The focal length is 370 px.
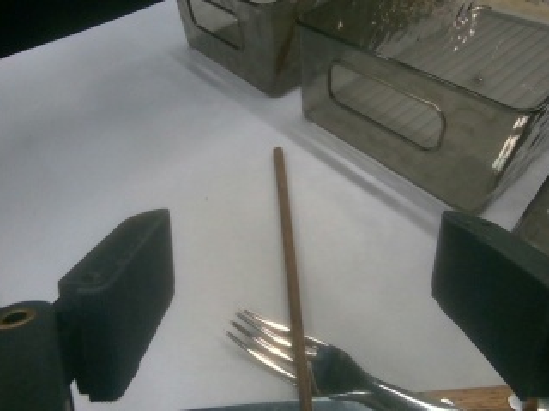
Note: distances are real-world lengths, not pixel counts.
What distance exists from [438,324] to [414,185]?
0.09m

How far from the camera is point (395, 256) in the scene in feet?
0.69

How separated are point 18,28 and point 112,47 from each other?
2.459ft

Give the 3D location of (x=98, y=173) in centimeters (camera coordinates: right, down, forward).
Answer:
(-13.1, -2.4, 27.5)

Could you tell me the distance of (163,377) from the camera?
0.18m

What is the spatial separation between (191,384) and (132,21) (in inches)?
16.85

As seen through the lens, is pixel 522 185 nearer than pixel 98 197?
Yes

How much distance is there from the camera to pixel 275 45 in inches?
11.09

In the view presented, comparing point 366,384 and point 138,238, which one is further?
point 366,384

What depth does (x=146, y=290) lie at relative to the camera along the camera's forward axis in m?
0.08

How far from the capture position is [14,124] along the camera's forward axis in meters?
0.33

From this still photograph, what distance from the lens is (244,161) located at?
10.65 inches

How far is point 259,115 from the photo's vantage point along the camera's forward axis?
304 mm

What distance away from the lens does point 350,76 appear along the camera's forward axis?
236mm

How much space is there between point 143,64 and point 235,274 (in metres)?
0.27

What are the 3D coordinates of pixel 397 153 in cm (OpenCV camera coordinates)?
(7.7, -3.3, 23.5)

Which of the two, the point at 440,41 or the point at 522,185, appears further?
the point at 440,41

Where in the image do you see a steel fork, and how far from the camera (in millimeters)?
(318, 360), 173 millimeters
